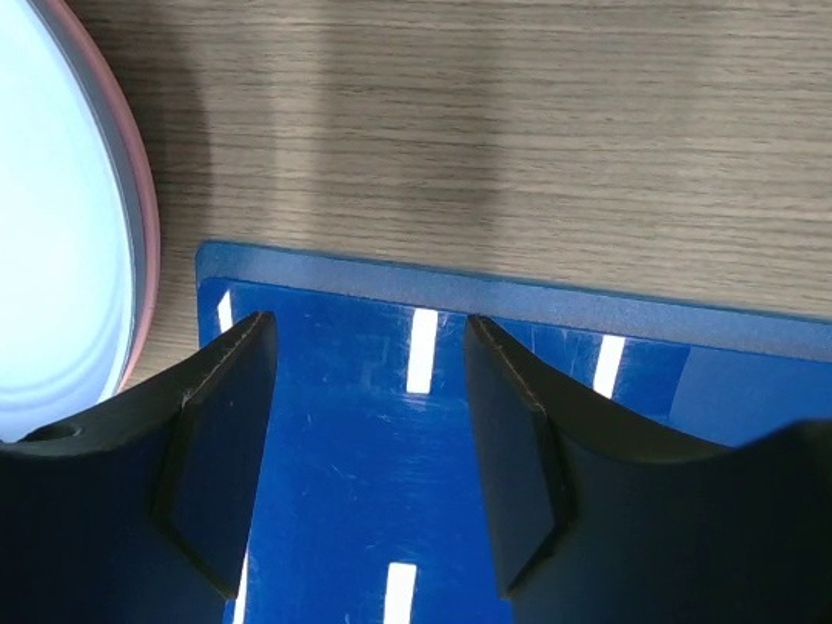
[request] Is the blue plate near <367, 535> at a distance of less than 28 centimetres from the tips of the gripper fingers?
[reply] yes
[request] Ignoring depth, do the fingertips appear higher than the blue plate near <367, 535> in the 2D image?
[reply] yes
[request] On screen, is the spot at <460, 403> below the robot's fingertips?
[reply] yes
